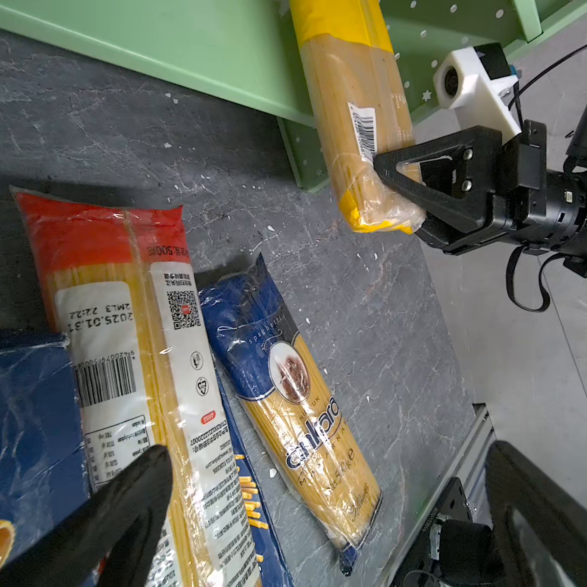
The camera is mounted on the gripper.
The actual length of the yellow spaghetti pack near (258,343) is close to 26.0 centimeters.
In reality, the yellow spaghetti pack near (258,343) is 7.8 centimeters wide.
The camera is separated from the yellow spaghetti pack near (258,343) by 28.2 centimeters.
